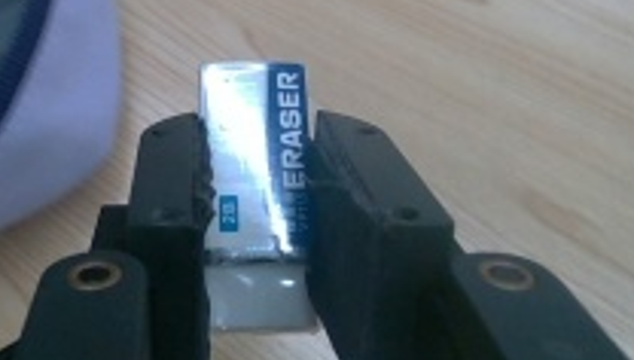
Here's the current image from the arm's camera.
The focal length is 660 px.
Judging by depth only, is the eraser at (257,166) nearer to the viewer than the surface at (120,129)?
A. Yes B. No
A.
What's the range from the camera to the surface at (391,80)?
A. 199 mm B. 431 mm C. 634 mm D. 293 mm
A.
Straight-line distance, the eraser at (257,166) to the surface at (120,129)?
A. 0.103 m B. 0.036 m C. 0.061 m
A.
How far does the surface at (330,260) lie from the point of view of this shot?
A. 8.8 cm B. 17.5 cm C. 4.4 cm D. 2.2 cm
A.
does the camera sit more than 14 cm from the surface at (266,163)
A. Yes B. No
B.
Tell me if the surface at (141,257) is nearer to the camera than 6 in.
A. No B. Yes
B.
